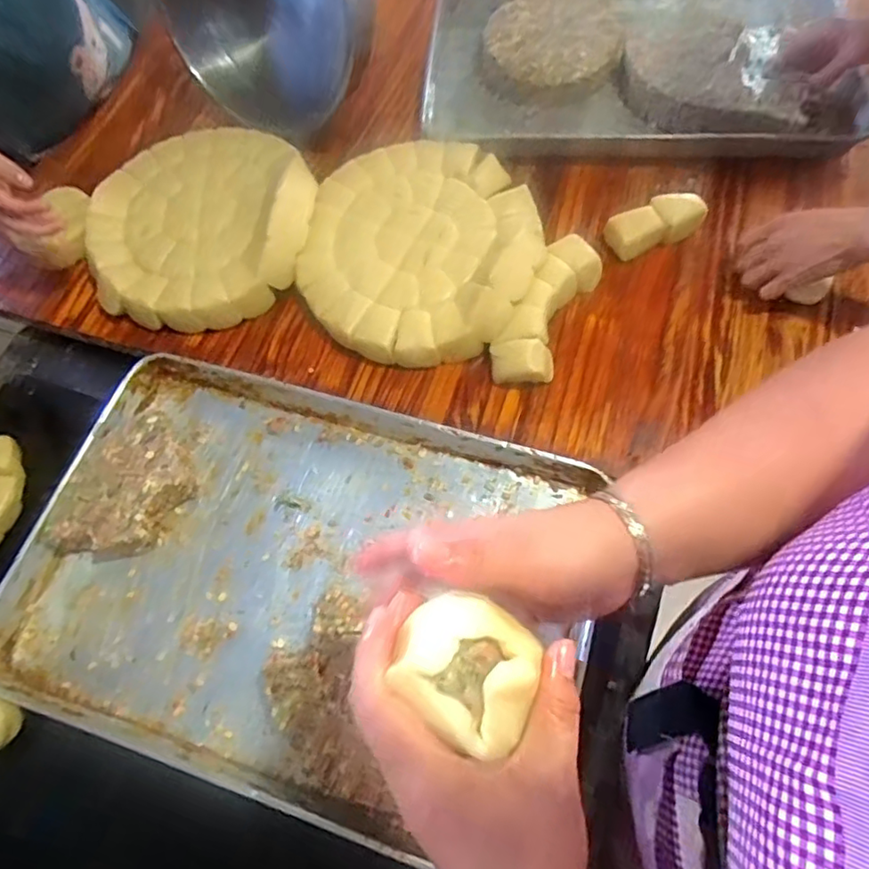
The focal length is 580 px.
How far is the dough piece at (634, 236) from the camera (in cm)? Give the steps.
Edge pixels: (608, 247), (660, 217)
Physical span: about 7.7 cm
Apparent span = sqrt((660 - 608)^2 + (247 - 217)^2) = 60 px
Depth = focal length * physical span / apparent span = 580 * 7.7 / 60 = 74.4 cm
